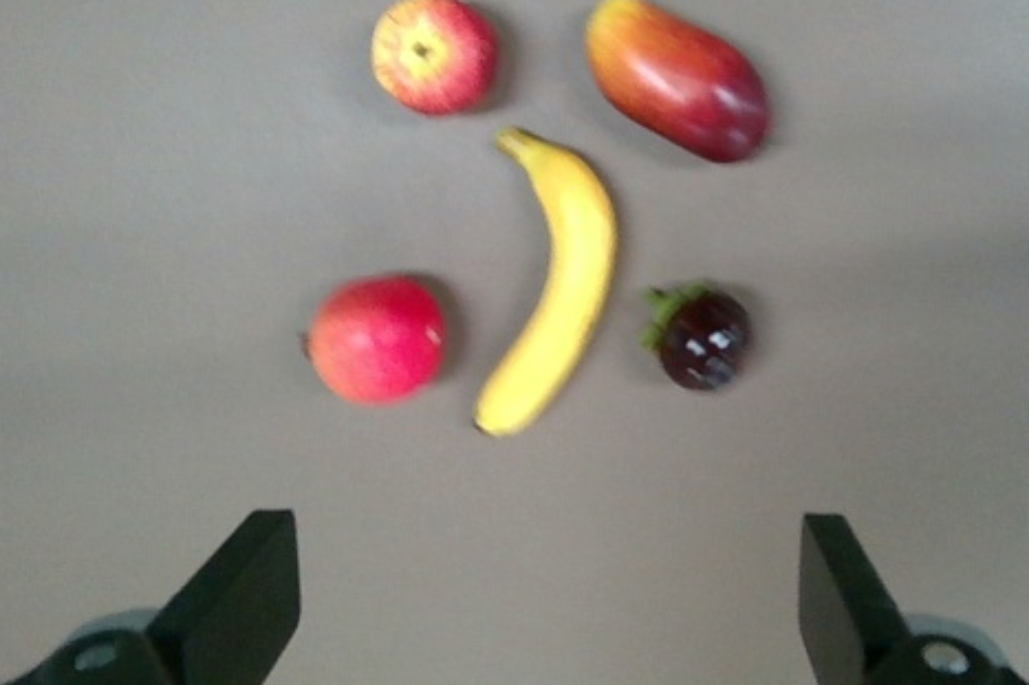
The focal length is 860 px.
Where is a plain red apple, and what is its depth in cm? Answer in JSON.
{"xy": [435, 47], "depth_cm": 47.1}
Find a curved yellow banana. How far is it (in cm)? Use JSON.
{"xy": [578, 208], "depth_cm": 50.6}
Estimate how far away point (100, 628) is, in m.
0.11
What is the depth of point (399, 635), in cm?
59.2
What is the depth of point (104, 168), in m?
0.56
